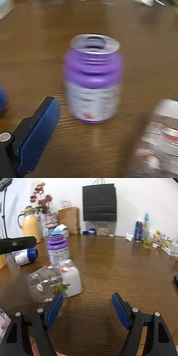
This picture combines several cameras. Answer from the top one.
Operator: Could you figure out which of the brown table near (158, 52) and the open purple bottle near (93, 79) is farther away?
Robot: the brown table
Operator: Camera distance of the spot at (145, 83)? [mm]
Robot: 296 mm
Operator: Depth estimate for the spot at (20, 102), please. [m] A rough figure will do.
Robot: 0.26 m
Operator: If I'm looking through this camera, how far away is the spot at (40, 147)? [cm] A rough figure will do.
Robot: 9 cm
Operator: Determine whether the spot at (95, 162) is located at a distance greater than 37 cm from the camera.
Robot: no
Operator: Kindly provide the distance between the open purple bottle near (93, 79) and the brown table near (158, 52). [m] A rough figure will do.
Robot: 0.23 m
